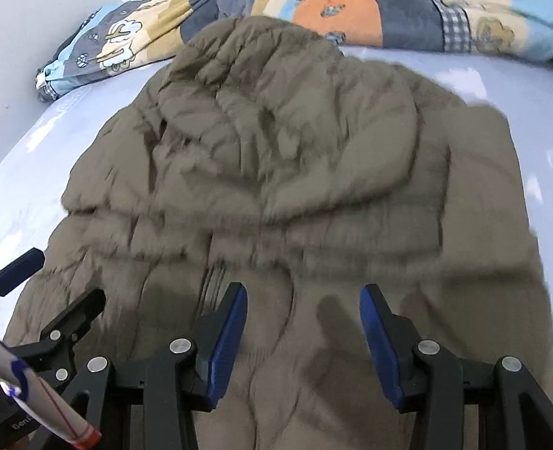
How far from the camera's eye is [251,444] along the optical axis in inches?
5.63

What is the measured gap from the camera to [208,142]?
201 millimetres

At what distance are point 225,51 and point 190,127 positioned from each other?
0.10 meters

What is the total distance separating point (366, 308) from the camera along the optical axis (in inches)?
3.99

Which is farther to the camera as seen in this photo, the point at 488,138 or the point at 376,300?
the point at 488,138

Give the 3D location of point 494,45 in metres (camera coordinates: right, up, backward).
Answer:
(0.410, 0.343, -0.359)

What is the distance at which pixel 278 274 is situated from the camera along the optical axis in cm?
20.6

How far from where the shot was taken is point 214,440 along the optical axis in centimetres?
14.7

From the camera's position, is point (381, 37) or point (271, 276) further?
point (381, 37)

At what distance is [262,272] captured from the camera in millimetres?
209

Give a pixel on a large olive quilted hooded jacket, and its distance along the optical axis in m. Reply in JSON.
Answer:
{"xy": [298, 162], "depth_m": 0.195}

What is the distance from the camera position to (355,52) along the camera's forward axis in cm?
44.2

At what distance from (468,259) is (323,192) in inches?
4.48

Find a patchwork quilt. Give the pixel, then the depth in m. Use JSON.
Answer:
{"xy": [379, 5], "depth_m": 0.402}

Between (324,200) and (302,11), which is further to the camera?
(302,11)

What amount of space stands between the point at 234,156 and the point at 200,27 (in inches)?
20.94

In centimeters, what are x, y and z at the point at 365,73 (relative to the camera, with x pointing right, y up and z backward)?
(7.3, 12.6, -21.1)

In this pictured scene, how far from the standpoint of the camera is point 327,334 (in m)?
0.17

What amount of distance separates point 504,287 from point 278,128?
0.21m
